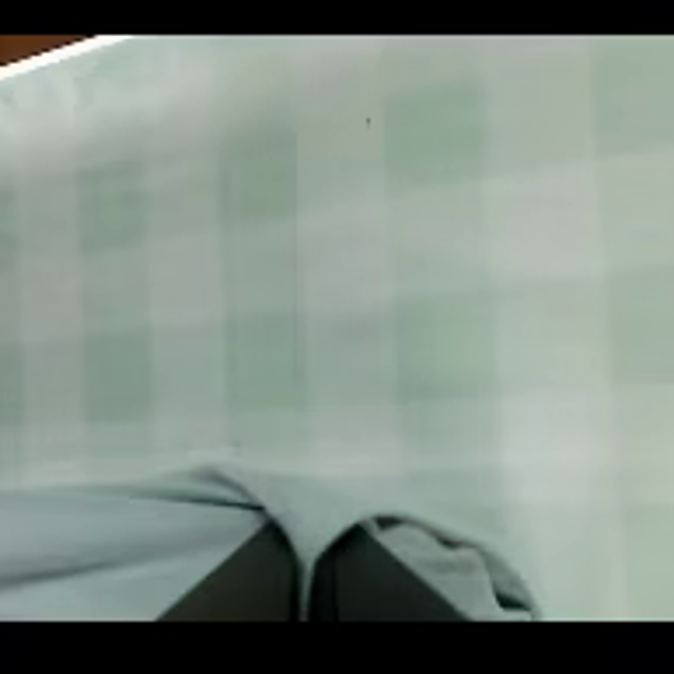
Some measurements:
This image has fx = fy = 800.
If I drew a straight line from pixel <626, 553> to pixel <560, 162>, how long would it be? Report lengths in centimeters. 14.3 cm.
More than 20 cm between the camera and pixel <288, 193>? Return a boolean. True
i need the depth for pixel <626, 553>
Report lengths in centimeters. 28.3 cm.
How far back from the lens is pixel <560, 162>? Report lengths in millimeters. 301 mm.
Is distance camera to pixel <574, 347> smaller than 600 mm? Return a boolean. True
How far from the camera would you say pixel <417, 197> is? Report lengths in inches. 12.7 in.
